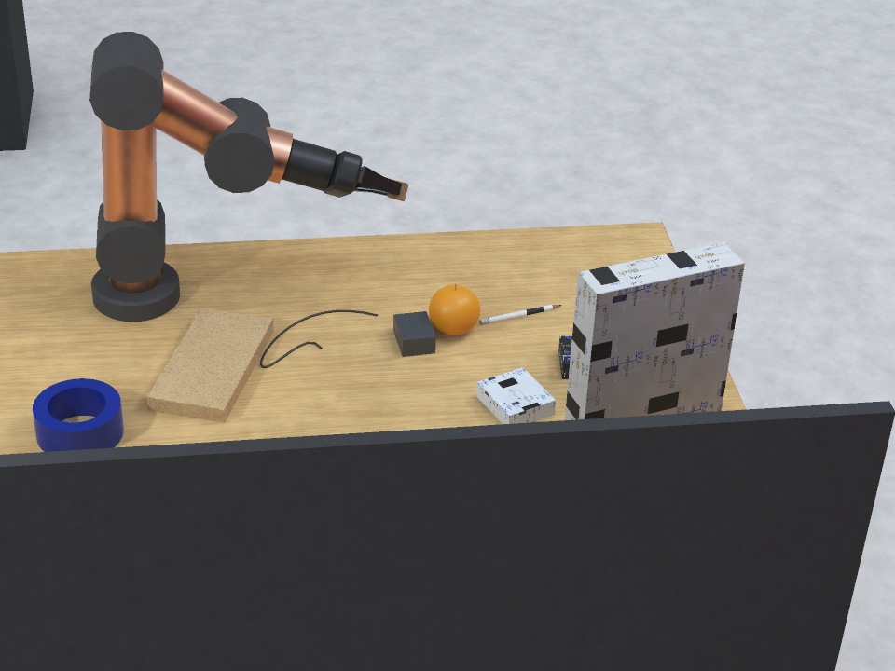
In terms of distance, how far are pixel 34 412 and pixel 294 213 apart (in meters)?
1.781

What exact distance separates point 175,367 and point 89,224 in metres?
1.625

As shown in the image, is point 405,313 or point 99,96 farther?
point 405,313

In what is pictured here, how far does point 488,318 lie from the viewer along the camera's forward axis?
2.513 metres

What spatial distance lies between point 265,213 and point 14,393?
166.6 cm

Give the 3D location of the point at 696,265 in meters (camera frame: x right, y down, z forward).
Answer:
(0.315, -0.089, 2.153)

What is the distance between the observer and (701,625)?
2.020 m

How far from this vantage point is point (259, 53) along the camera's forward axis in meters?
4.632

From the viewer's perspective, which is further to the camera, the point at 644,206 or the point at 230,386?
the point at 644,206

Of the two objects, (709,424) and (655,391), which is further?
(655,391)

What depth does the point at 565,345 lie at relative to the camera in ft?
7.975

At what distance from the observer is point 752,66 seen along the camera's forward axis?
466.2cm

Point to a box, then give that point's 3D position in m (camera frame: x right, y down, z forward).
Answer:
(211, 364), at (-0.329, 0.041, 2.374)

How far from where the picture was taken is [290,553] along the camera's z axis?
73.40 inches

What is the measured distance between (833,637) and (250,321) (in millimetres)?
933

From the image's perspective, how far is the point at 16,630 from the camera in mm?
1876

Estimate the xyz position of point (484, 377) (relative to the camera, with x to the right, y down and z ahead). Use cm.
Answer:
(5.2, 6.0, 240.8)

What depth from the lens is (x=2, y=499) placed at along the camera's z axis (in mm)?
1766

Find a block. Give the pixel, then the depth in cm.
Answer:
[414, 334], 243.9 cm
